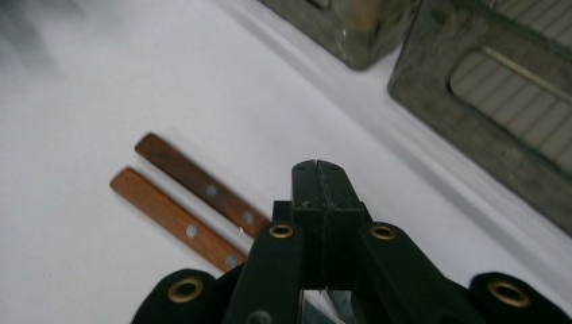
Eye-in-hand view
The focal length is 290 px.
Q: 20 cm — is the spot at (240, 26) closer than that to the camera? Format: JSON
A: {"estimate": false}
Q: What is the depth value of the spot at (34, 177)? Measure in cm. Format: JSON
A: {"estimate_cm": 18.5}
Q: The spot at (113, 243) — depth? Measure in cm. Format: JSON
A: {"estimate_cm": 16.1}
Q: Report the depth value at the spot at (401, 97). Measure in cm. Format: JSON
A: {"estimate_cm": 18.9}
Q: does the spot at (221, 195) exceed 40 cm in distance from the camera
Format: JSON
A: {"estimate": false}
